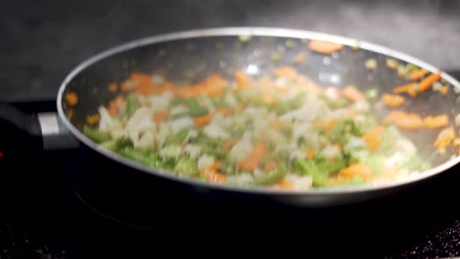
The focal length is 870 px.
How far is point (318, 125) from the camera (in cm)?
64.3
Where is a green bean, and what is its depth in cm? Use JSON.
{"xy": [96, 134], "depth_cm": 59.4}
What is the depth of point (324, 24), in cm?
75.9
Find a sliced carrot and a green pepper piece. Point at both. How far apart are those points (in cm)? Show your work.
Sliced carrot: pixel (405, 119), depth ~ 66.0 cm
Green pepper piece: pixel (270, 178), depth ~ 54.3 cm
Gap across the image ~ 11.4 cm
Depth gap = 66.0 - 54.3 = 11.7 cm
Distance = sqrt(gap across the image**2 + depth gap**2) = sqrt(11.4**2 + 11.7**2) = 16.3 cm
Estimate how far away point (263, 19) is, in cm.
74.8
